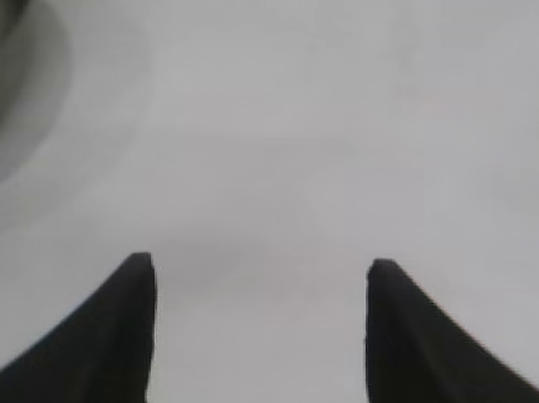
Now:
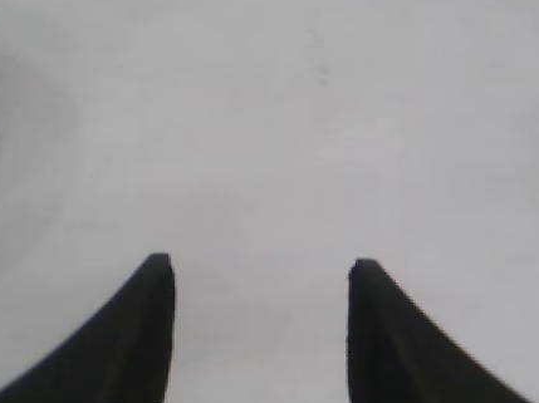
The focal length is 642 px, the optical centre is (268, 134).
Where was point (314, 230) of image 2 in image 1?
[374, 214]
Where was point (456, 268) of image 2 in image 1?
[516, 278]
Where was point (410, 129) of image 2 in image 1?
[488, 125]
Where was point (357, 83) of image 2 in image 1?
[439, 68]
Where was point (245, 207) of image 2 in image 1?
[306, 179]
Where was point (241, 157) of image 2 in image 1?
[309, 127]
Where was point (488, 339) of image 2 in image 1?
[538, 357]
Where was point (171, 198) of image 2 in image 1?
[233, 158]
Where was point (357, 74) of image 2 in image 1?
[440, 58]
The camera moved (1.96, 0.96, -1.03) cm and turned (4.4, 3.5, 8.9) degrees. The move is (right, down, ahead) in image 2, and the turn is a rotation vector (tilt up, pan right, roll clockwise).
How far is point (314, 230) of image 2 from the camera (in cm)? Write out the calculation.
In image 1: (374, 214)
Lens distortion: small
Without the rotation = (374, 214) rotated by (-4.4, -3.5, -8.9) degrees = (350, 249)
Shift in x = 350 - 314 = 36 px
Pixels from centre = 350 - 268 = 82 px
Depth = (focal length * move right - pixels from centre * move ahead) / shift = (642 * 1.96 - 82 * (-1.03)) / 36 = (1258.32 - (-84.46)) / 36 = 1342.78 / 36 = 37.3 cm
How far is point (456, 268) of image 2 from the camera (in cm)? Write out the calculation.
In image 1: (516, 278)
Lens distortion: small
Without the rotation = (516, 278) rotated by (-4.4, -3.5, -8.9) degrees = (499, 289)
Shift in x = 499 - 456 = 43 px
Pixels from centre = 499 - 268 = 231 px
Depth = (focal length * move right - pixels from centre * move ahead) / shift = (642 * 1.96 - 231 * (-1.03)) / 43 = (1258.32 - (-237.93)) / 43 = 1496.25 / 43 = 34.8 cm
